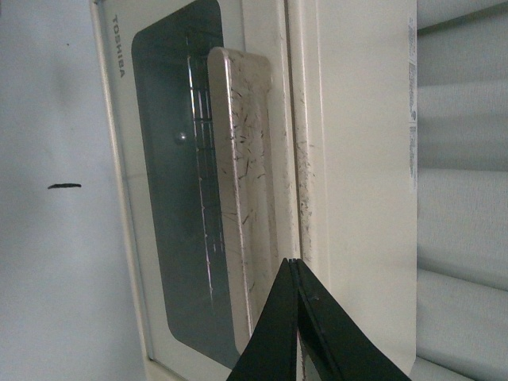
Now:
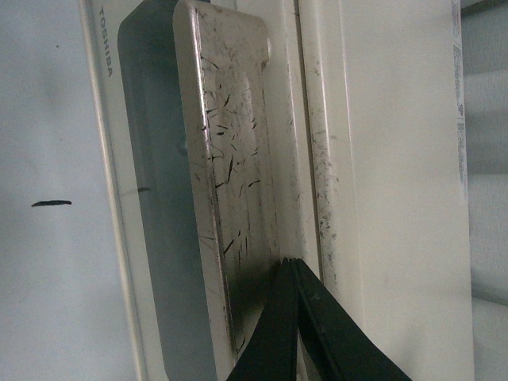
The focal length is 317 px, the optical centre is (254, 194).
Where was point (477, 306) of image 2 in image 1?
[420, 275]
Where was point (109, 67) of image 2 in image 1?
[122, 69]
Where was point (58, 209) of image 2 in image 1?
[70, 191]
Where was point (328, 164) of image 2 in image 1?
[307, 164]
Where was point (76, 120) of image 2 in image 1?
[85, 112]
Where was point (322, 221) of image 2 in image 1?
[302, 203]
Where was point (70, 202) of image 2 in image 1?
[80, 185]
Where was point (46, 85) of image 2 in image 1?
[59, 80]
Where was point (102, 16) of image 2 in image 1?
[116, 23]
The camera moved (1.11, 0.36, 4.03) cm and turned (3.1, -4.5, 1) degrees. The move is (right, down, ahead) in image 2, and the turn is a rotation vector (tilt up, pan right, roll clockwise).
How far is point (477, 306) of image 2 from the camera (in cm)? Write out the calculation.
Match in image 1: (420, 275)
Lens distortion: small
Corrected for the turn = (420, 275) rotated by (-3.1, 4.5, -1) degrees = (458, 294)
Shift in x = 458 - 477 = -19 px
Pixels from centre = 458 - 254 = 204 px
Depth = (focal length * move right - pixels from centre * move ahead) / shift = (317 * 1.11 - 204 * 4.03) / (-19) = (351.87 - 822.12) / (-19) = -470.25 / (-19) = 24.8 cm
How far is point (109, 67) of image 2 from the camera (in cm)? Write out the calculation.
Match in image 1: (122, 69)
Lens distortion: small
Corrected for the turn = (122, 69) rotated by (-3.1, 4.5, -1) degrees = (151, 94)
Shift in x = 151 - 109 = 42 px
Pixels from centre = 151 - 254 = -103 px
Depth = (focal length * move right - pixels from centre * move ahead) / shift = (317 * 1.11 - (-103) * 4.03) / 42 = (351.87 - (-415.09)) / 42 = 766.96 / 42 = 18.3 cm
